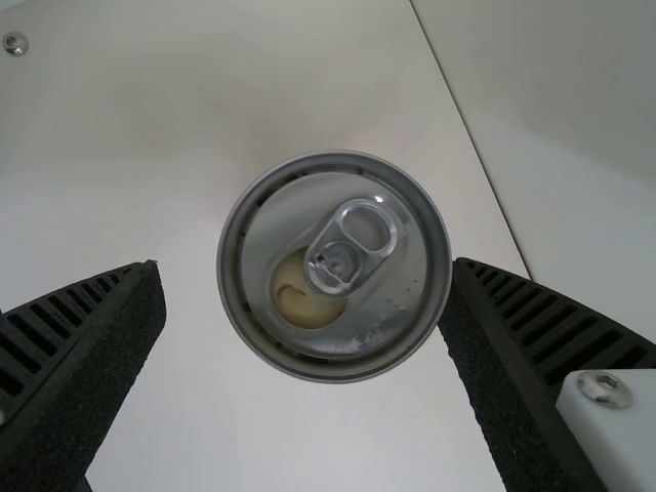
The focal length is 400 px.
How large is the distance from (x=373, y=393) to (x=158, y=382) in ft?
0.423

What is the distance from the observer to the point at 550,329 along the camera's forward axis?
0.081 meters

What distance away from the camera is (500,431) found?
7.6 centimetres

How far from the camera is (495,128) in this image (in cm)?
23.3

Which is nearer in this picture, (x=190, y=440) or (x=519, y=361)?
(x=519, y=361)

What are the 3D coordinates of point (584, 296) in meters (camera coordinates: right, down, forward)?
(0.154, 0.031, 0.239)

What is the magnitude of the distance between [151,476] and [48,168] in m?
0.192

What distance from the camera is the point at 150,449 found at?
239 mm

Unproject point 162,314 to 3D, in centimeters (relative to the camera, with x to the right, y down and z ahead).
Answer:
(-4.8, 2.0, 11.7)

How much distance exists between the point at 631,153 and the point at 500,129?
0.252 ft

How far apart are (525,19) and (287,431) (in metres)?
0.277

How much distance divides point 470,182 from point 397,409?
144mm

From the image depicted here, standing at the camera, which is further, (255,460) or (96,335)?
(255,460)

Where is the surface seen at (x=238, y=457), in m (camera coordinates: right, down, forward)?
(-0.055, 0.128, 0.242)

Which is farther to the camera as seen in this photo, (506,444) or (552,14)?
(552,14)

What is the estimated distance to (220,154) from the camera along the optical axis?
0.234 metres

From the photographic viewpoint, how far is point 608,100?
0.229 metres

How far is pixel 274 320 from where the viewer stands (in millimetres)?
104

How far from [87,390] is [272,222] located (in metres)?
0.051

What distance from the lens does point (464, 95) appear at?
23.5 centimetres

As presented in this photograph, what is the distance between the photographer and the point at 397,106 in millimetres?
237
